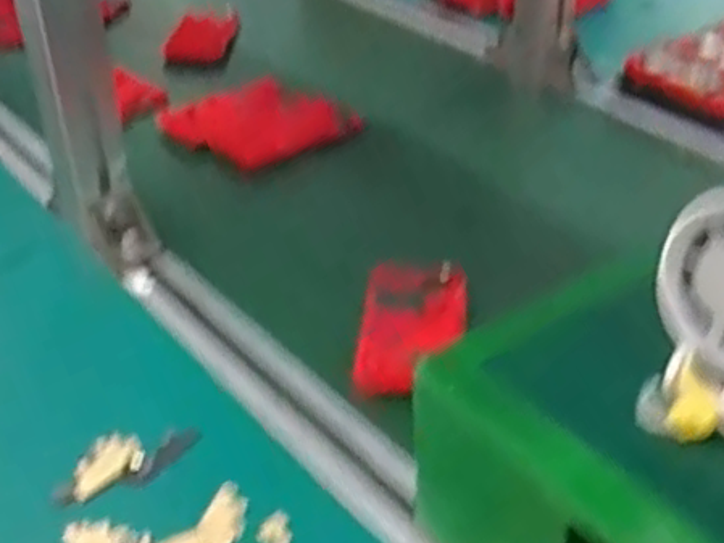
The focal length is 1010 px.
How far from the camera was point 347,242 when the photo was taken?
32.69 inches

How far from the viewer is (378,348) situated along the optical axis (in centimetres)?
58.9

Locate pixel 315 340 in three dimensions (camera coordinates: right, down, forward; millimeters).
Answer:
(-39, 58, 845)

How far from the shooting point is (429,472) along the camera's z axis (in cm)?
44.8

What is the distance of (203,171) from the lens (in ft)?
2.73

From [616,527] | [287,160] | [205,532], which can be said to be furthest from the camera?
[287,160]

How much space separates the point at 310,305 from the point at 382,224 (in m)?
0.09

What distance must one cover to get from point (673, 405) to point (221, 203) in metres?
0.51

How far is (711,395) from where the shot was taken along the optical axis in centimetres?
37.6

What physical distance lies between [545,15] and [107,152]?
1.370 ft

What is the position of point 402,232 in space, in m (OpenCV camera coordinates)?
(0.033, -0.032, 0.829)

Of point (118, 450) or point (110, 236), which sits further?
point (110, 236)

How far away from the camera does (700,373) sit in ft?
1.23

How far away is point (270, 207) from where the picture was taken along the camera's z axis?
0.82 metres

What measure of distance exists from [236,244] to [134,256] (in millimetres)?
153

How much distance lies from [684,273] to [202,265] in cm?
52.4

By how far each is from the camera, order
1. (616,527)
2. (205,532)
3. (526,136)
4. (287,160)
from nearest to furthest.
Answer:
1. (616,527)
2. (205,532)
3. (287,160)
4. (526,136)

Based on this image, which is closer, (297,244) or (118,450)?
(118,450)

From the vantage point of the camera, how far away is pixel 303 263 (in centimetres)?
82.8

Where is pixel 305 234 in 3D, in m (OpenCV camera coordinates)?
(-0.046, -0.030, 0.823)

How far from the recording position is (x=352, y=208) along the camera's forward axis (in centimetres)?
82.0

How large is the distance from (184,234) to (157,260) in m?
0.15

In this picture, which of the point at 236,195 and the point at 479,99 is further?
the point at 479,99
